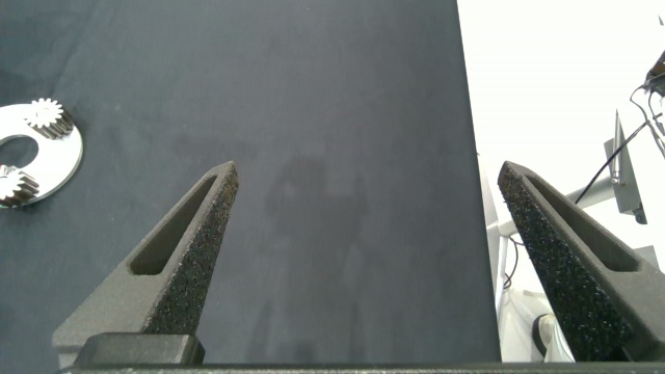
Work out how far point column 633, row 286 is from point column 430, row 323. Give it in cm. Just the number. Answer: 37.9
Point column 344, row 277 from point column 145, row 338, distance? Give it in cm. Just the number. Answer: 37.4
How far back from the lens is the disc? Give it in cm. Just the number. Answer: 41.6
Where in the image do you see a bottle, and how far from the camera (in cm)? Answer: Not in view.
